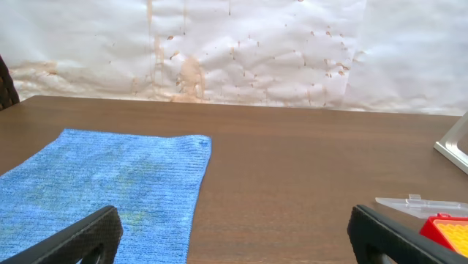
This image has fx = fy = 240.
**How far forward along the gripper's pointing direction does the cloth at x=96, y=191 sit relative to the gripper's fingertips? Give it in centimetres. Tell me briefly.**
Close to 18.1 centimetres.

**In gripper-forward terms, how far away is the tip box at x=445, y=229 from the tips? Give it in centimetres. Tell me briefly.**
Approx. 11.3 centimetres.

**Across and up/down, how far is the tip box at x=445, y=229 from where the TCP is pointing? Give it in centimetres. Tell me briefly.**
About 21.2 centimetres right and 11.9 centimetres down.

**Looking at the image, how far left or right of the fingertips is the cloth at x=96, y=191? Give it in centimetres. Tell me briefly.**
20.3 centimetres left, approximately.

